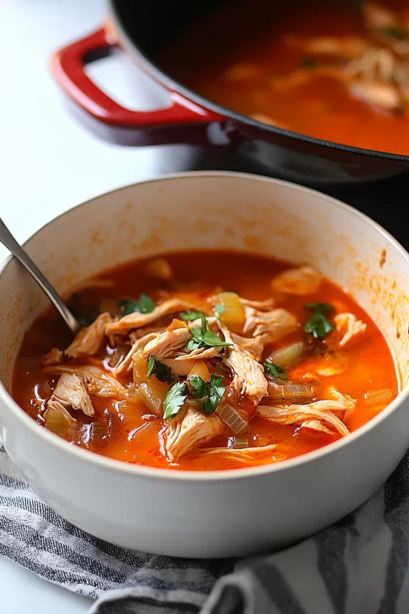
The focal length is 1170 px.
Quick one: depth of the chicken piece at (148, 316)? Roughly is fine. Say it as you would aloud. forty-nine centimetres
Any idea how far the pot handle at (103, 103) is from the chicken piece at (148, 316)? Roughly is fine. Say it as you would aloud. eleven centimetres
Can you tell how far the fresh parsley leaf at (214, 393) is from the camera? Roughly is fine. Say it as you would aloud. forty-five centimetres
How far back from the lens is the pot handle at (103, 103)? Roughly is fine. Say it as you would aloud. fifty-three centimetres
